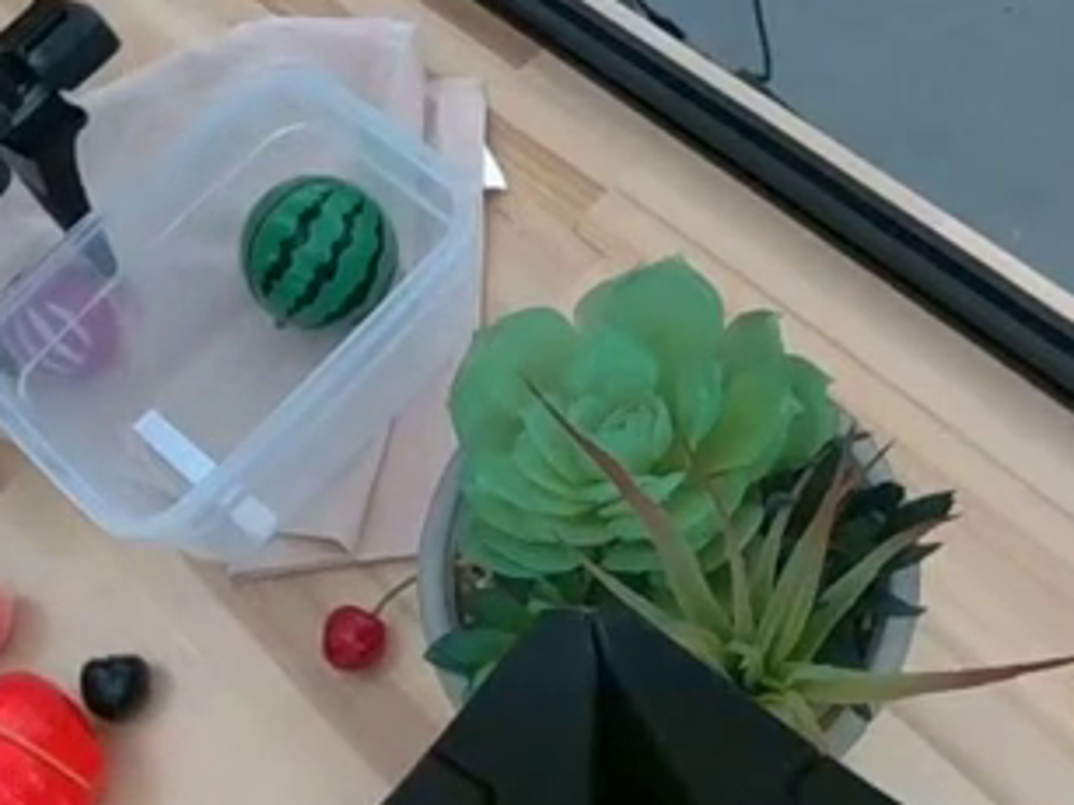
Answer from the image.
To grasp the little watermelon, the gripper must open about 0.060 metres.
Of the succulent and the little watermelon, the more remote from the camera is the little watermelon.
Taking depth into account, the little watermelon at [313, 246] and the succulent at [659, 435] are 0.202 metres apart.
